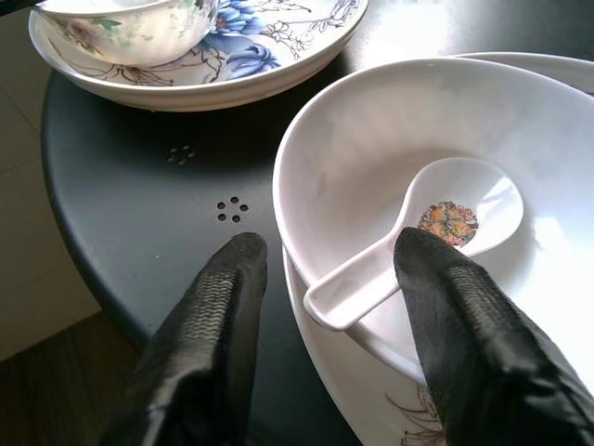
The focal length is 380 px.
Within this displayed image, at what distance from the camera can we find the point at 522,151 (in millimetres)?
158

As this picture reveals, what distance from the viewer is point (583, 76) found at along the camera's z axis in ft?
0.61

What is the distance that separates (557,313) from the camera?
0.14 m

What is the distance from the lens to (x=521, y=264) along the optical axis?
152 mm

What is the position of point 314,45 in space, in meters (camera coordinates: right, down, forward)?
(0.012, -0.114, 0.248)

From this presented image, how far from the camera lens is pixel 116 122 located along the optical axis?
0.22m

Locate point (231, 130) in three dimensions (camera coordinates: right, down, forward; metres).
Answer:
(-0.037, -0.051, 0.215)

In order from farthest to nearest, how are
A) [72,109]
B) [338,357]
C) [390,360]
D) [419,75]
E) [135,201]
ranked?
1. [72,109]
2. [135,201]
3. [419,75]
4. [338,357]
5. [390,360]

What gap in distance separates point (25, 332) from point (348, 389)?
98.2cm

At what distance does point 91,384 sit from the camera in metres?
0.83

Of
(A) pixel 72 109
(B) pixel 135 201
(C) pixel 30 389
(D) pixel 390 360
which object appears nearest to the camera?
(D) pixel 390 360

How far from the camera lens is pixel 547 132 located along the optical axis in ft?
0.49

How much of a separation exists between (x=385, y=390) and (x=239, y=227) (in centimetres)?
9.5

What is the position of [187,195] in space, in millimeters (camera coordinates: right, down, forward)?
(-55, -12, 190)

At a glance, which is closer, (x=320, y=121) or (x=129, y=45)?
(x=320, y=121)

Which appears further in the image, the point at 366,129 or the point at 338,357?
the point at 366,129

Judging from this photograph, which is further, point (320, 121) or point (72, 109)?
point (72, 109)

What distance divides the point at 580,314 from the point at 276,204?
4.51 inches

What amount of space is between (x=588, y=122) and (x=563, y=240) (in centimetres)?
4.6

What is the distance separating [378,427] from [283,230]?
70 mm

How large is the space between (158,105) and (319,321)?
0.15 meters

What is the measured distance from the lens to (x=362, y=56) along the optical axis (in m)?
0.25

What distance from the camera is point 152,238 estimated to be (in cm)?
17.6
